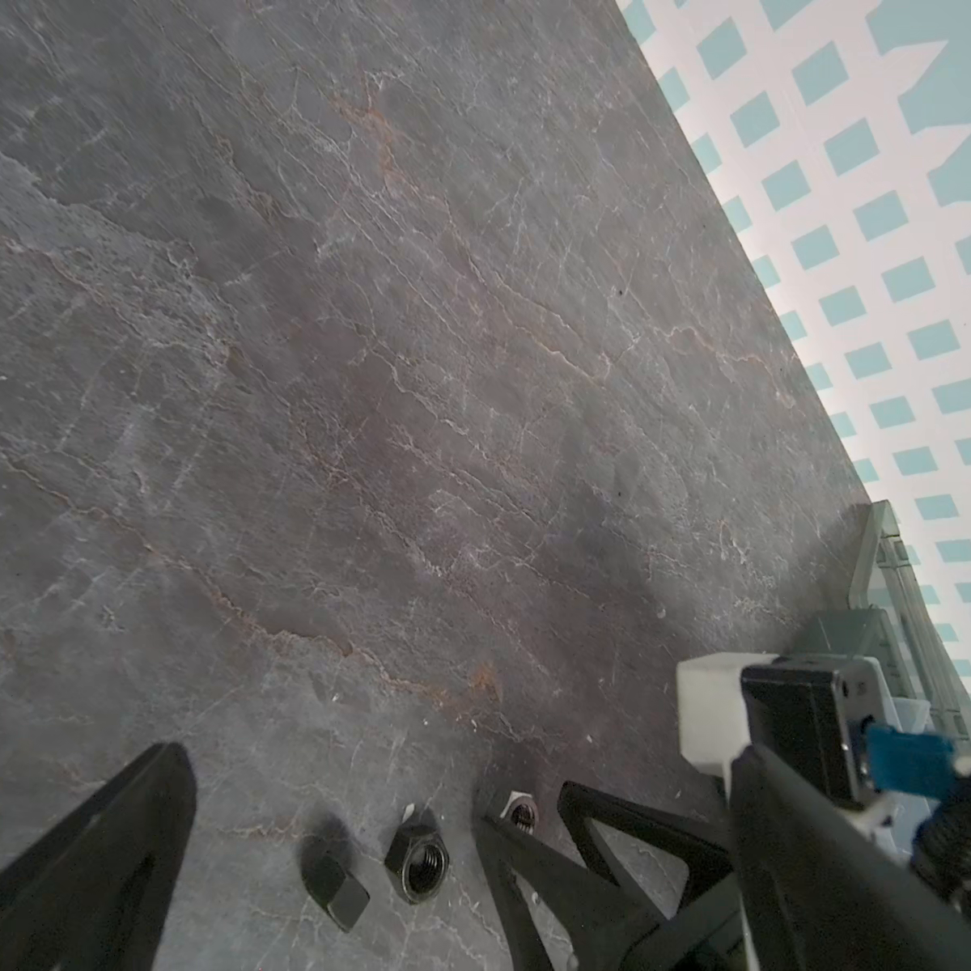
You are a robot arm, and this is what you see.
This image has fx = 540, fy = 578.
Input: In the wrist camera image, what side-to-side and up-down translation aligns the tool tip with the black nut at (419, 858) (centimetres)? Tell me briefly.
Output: 1.2 cm left and 13.0 cm down, then it's aligned.
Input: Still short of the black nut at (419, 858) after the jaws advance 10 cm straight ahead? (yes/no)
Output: No
